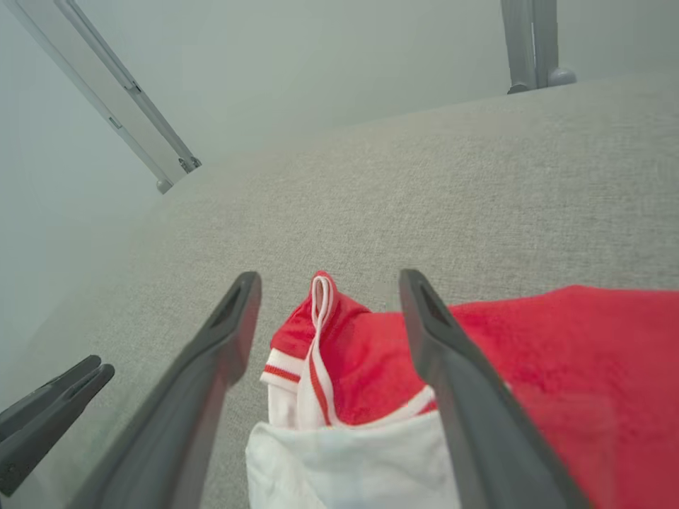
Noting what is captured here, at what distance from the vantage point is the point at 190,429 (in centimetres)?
6.0

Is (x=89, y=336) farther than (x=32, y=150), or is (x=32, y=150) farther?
(x=32, y=150)

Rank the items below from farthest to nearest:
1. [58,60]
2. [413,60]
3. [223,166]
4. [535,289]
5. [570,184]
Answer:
[58,60] → [413,60] → [223,166] → [570,184] → [535,289]

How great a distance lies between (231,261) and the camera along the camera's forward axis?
323 mm

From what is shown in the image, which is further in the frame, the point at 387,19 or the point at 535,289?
the point at 387,19

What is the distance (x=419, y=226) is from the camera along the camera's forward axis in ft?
0.814

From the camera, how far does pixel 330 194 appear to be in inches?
12.91

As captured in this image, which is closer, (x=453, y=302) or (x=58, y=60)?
(x=453, y=302)

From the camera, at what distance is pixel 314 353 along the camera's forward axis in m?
0.163

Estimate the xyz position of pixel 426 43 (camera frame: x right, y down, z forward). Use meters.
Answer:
(0.151, -0.364, 0.605)

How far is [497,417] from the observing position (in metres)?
0.065

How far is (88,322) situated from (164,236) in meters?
0.133

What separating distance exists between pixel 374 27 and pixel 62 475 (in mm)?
740

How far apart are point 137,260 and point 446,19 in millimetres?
595

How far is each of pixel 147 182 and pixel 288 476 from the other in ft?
3.445

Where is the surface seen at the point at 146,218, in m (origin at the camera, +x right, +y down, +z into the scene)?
(-0.301, -0.056, 0.528)

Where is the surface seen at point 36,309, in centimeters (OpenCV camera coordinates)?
(-65.8, 12.1, 70.8)

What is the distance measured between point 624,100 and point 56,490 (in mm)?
527

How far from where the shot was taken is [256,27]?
2.290 feet

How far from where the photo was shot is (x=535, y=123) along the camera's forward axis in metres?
0.284

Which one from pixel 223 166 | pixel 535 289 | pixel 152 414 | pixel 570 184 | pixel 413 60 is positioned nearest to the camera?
pixel 152 414

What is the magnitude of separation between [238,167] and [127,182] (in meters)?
0.612

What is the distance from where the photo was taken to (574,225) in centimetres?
19.9
